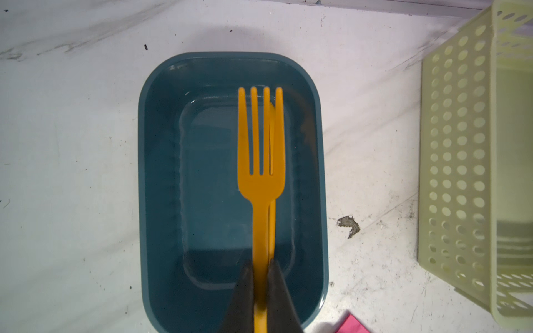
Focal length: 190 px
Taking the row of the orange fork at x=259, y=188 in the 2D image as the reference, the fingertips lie below it.
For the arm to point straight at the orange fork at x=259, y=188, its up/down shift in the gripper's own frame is 39 mm up.
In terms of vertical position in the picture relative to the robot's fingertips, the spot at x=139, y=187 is further up.
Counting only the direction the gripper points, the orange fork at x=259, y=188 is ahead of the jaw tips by 13 mm.
